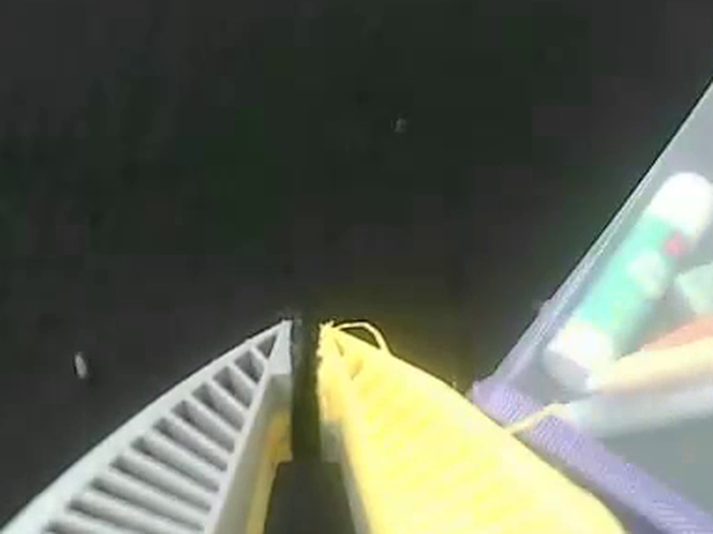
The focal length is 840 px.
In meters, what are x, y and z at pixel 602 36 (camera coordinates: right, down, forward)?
(0.103, -0.097, 0.341)

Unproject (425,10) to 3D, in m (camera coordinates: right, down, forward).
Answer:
(0.031, -0.115, 0.369)

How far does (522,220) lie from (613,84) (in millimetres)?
77

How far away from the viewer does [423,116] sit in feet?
1.099

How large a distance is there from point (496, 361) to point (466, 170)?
8.1cm

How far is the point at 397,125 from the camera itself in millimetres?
334

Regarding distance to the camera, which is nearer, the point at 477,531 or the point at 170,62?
the point at 477,531

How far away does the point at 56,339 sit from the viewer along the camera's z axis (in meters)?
0.299

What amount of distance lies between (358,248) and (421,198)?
3.2 cm

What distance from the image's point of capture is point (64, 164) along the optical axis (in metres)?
0.346

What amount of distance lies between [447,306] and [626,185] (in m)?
0.080

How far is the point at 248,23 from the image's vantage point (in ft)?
1.240

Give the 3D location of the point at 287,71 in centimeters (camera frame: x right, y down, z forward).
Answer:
(-3.0, -8.4, 35.9)

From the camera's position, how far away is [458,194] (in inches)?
12.13

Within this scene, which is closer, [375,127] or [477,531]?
[477,531]

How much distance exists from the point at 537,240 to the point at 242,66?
0.156 meters

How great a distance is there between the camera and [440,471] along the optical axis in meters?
0.099

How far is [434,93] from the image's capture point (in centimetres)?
34.0

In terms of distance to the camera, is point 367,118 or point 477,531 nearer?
point 477,531

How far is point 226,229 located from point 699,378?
17.0 cm

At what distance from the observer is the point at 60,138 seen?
0.355 meters
